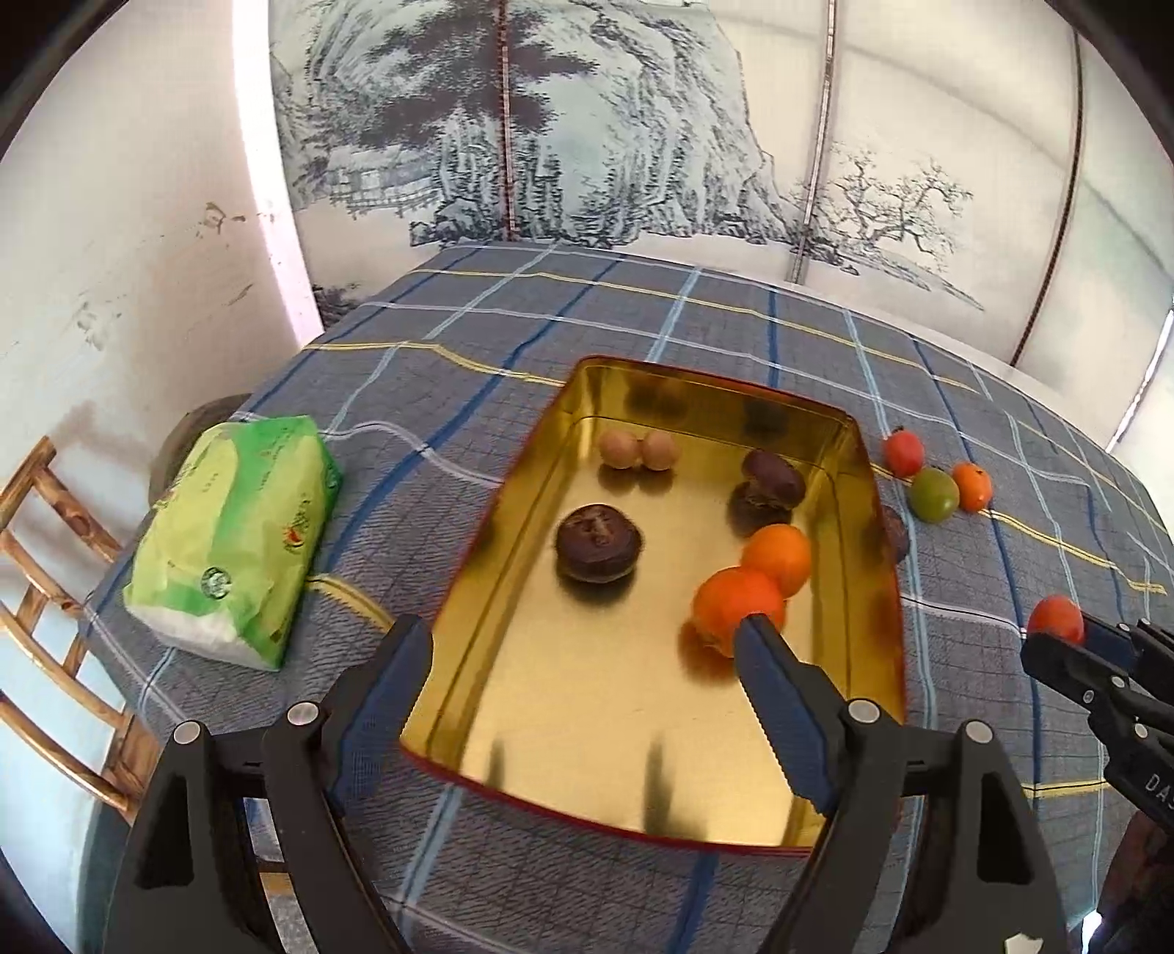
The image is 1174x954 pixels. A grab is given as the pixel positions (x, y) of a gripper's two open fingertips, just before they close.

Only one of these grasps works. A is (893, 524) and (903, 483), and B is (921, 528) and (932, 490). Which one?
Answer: B

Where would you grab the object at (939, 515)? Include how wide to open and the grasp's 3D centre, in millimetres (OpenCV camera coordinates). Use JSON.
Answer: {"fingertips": [[887, 481], [965, 533]], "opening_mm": 72, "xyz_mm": [234, 6, 242]}

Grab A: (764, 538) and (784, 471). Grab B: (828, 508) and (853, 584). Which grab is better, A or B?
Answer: A

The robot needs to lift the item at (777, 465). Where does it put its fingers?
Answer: [[723, 465], [803, 538]]

